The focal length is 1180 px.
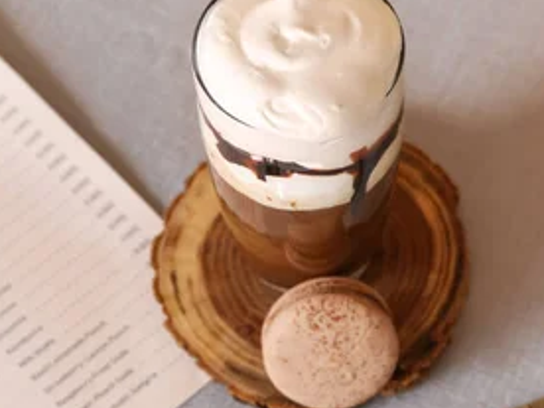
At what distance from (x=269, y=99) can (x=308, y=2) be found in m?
0.04

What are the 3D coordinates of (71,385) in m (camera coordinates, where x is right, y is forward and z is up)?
(-0.10, 0.61, -0.09)

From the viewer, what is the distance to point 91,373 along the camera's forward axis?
62cm

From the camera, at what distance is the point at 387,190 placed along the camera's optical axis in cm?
57

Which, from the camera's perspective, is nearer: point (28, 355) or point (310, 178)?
point (310, 178)

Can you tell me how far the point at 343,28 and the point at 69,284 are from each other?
24 cm

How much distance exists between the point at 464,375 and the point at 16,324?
24cm

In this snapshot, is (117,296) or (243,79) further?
(117,296)

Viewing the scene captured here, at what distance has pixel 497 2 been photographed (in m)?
0.70

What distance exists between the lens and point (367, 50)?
0.48 meters

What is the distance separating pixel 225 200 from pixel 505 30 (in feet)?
0.71

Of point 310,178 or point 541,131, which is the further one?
point 541,131

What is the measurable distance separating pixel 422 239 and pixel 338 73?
181mm

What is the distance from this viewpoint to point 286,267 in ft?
1.99

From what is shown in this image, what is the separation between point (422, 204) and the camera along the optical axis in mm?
642

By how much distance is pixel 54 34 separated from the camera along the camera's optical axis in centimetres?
71

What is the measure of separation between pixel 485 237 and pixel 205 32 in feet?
0.73

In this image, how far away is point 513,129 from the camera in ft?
2.19

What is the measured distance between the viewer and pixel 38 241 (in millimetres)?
651

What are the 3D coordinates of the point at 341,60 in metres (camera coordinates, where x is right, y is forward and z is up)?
(0.03, 0.48, 0.06)

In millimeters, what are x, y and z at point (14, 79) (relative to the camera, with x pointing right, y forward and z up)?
(-150, 690, 72)
